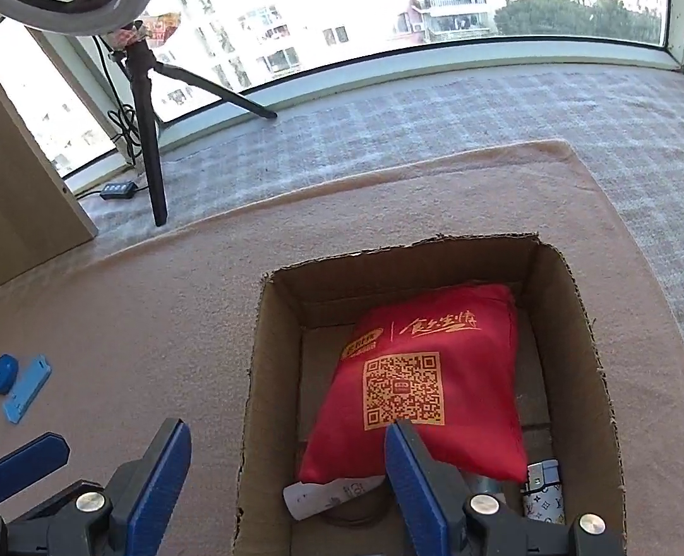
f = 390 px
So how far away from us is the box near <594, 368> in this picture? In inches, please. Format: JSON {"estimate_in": 6.0}
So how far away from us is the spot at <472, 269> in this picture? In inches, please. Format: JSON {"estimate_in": 8.7}
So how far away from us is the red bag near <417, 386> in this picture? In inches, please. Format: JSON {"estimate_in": 6.4}
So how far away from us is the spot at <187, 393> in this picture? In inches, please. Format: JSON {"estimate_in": 10.3}
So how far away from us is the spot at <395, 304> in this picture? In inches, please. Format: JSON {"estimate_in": 9.1}
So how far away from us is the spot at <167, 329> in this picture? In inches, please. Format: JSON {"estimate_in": 11.8}
